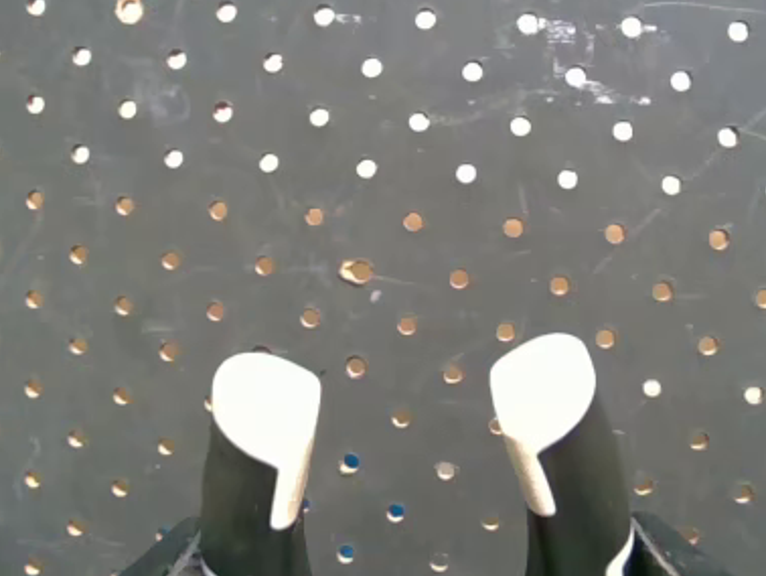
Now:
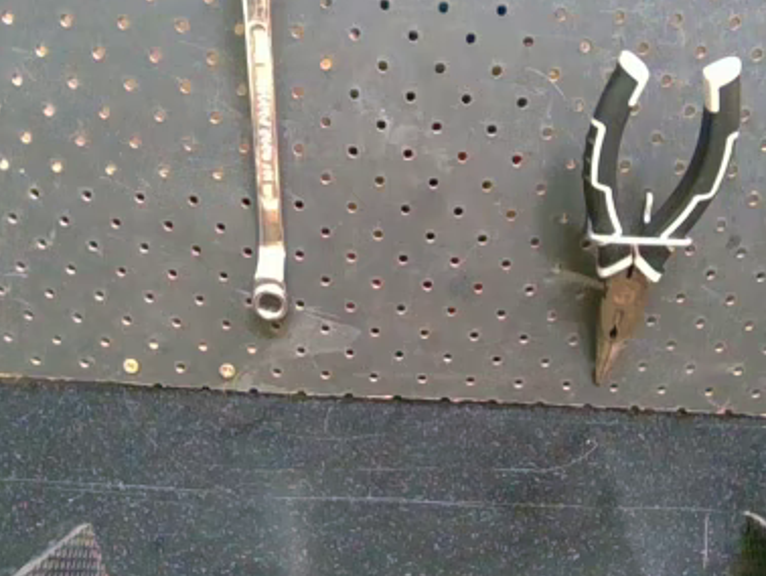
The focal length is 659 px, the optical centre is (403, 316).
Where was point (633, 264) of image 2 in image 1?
out of view
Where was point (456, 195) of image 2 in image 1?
out of view
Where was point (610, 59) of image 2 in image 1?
out of view
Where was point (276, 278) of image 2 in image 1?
out of view
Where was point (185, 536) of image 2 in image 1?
out of view
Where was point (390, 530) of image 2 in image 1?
out of view
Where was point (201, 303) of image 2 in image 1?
out of view
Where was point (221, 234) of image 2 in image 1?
out of view
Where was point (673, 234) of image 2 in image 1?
out of view
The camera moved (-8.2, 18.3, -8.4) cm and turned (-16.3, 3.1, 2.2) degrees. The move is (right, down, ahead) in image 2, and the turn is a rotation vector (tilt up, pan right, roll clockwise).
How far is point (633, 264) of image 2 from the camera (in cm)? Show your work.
In image 1: out of view, so can't triangulate
Estimated depth ≈ 29.7 cm
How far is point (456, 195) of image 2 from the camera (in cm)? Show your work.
In image 1: out of view, so can't triangulate
Estimated depth ≈ 31.9 cm
